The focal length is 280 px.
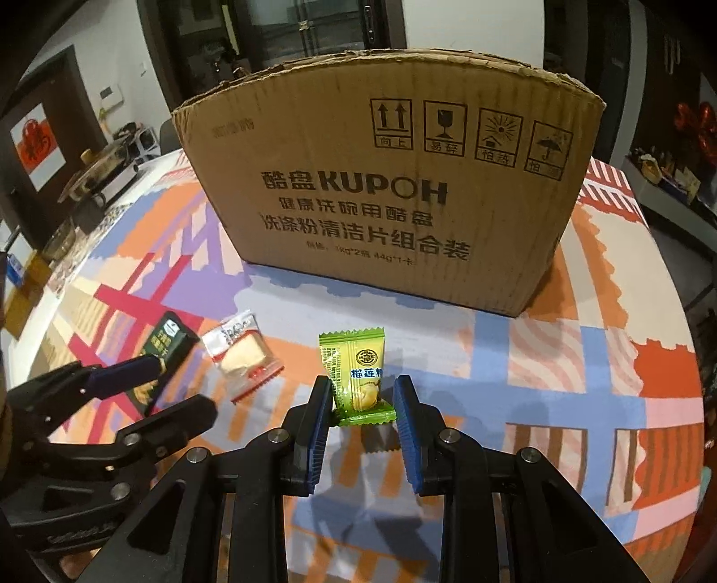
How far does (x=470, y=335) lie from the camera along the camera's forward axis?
17.1 cm

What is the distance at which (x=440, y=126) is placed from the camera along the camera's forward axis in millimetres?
87

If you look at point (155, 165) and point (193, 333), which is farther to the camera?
point (155, 165)

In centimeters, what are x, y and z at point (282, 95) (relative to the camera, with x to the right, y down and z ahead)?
(-3.6, -9.5, 9.2)

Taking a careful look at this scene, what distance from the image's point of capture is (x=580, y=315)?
0.164m

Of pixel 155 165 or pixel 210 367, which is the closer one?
pixel 210 367

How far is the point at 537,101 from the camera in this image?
62mm

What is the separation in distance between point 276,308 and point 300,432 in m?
0.135

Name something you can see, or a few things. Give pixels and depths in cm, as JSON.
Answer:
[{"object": "candy", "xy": [359, 381], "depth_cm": 11.6}]

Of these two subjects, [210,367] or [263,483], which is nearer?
[263,483]

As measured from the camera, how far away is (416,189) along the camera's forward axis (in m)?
0.118

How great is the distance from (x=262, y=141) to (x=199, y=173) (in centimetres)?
6.9

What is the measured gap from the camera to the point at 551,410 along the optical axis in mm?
133

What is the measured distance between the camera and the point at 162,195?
0.399 m

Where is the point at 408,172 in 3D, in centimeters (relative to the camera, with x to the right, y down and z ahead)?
(2.0, -6.1, 11.2)

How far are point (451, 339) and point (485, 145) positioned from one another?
119 mm

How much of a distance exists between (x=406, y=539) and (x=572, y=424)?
120mm

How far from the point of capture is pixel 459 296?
172 mm
